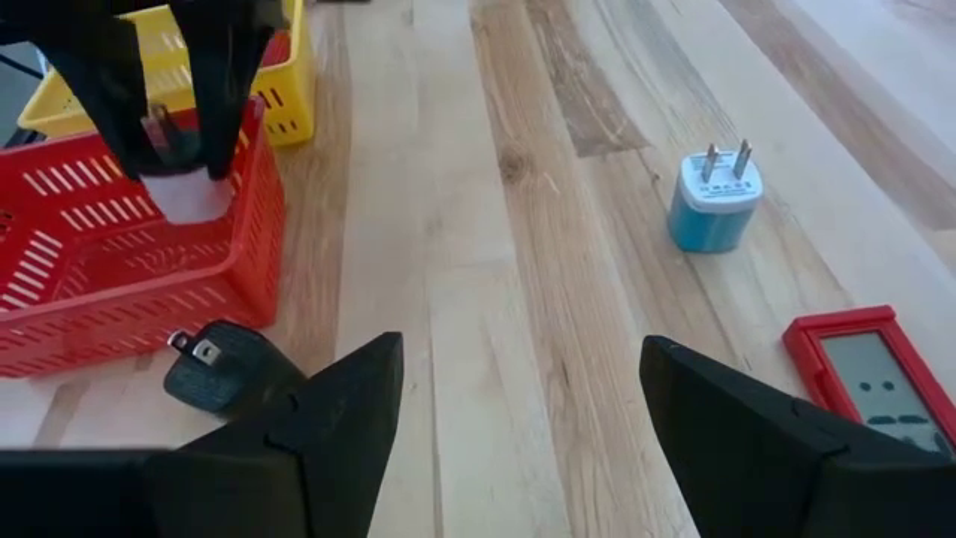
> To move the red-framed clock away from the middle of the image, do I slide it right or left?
right
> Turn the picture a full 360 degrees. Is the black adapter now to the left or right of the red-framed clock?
left
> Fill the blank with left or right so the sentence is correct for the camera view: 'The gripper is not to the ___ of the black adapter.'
left
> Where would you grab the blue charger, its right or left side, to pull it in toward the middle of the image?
left
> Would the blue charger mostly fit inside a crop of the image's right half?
yes
